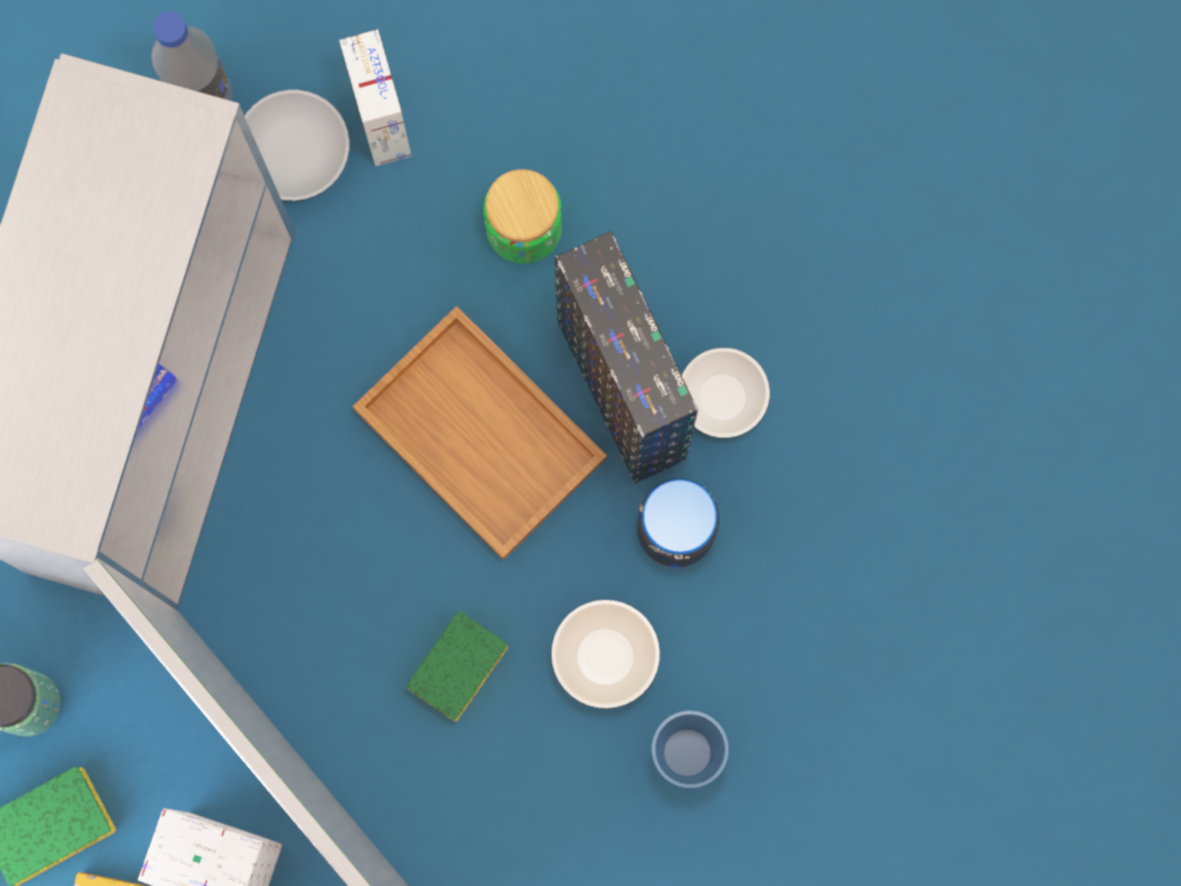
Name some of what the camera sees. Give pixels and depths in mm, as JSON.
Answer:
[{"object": "box", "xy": [376, 97], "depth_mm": 2655}, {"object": "sponge", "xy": [50, 825], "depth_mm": 2684}]

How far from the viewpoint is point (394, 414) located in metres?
2.775

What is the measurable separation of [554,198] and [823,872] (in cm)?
69.5

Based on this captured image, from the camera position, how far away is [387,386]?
2.767 m

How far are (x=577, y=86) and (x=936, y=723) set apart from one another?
72.4cm

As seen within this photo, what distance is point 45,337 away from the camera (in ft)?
7.582

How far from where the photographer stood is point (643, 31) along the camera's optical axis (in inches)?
111.74

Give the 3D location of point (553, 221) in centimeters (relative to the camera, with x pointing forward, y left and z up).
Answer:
(270.7, 3.5, 21.2)

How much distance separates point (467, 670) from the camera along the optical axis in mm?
2711

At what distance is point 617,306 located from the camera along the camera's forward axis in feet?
8.171

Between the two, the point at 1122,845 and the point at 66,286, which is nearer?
the point at 66,286

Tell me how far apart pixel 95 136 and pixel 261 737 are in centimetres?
52.7

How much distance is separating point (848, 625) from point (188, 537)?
0.647 meters

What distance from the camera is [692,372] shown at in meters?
2.764

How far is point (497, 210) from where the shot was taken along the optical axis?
270.7cm

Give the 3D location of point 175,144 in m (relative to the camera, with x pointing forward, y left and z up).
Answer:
(2.336, 0.343, 0.247)

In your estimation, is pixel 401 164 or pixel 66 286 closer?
pixel 66 286

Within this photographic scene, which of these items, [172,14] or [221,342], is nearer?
[172,14]
